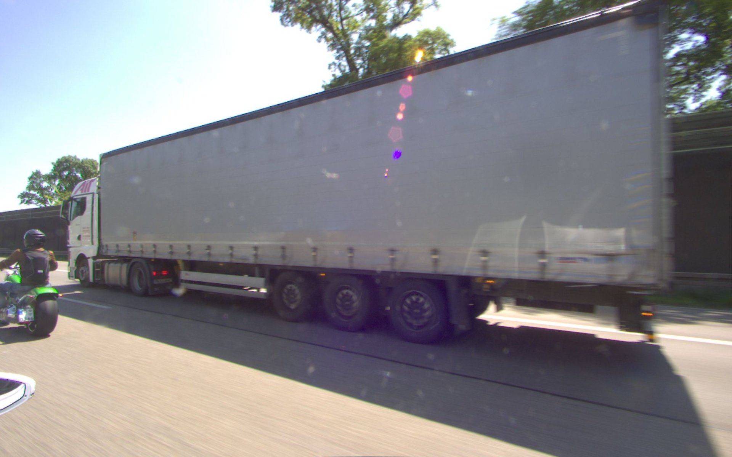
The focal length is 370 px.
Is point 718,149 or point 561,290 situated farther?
point 718,149

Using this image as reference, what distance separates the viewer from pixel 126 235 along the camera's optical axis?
10558mm

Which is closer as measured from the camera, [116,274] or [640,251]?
[640,251]

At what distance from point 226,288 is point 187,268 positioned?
2.71 m

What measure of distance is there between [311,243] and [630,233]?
15.1ft

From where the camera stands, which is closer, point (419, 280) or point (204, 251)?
point (419, 280)

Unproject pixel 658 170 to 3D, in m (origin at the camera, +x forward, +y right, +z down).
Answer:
(3.95, 3.09, -0.66)

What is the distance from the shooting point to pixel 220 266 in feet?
29.7

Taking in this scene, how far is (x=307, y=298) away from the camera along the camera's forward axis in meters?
6.82

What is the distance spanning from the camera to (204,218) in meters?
8.49

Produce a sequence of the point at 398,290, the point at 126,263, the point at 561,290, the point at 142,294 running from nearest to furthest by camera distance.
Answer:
the point at 561,290, the point at 398,290, the point at 142,294, the point at 126,263

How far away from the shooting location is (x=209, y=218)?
27.4 ft

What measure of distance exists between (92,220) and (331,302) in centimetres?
978

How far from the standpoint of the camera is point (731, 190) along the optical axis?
9959 mm

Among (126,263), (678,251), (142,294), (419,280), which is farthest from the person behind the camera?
(126,263)

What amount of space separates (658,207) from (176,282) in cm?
1036

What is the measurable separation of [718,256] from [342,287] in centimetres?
1036

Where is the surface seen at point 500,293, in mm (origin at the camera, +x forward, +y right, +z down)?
(5220, 1873, 777)

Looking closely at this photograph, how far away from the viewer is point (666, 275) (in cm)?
386

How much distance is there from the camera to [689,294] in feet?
12.3

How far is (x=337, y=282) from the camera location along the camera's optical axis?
6969 mm

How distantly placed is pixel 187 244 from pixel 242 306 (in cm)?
189

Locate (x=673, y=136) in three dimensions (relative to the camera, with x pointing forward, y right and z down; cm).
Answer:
(388, 319, -98)
